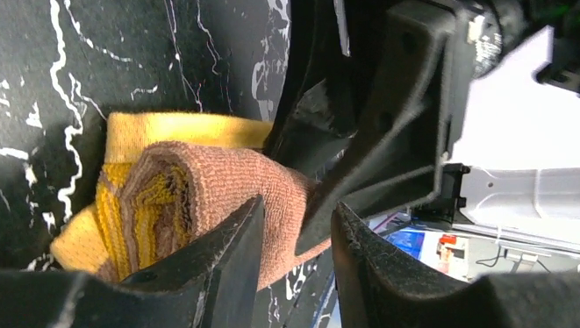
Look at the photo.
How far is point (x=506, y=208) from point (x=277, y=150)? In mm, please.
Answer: 379 millimetres.
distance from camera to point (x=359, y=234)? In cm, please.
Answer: 10.7 centimetres.
